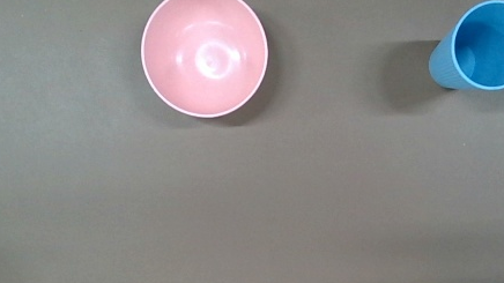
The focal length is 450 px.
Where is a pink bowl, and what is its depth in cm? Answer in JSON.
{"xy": [202, 47], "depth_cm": 51.6}
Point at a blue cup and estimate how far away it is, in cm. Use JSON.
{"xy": [488, 52], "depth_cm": 50.1}
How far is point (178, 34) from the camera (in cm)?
50.3
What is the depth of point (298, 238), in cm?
56.0
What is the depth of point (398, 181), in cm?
55.0
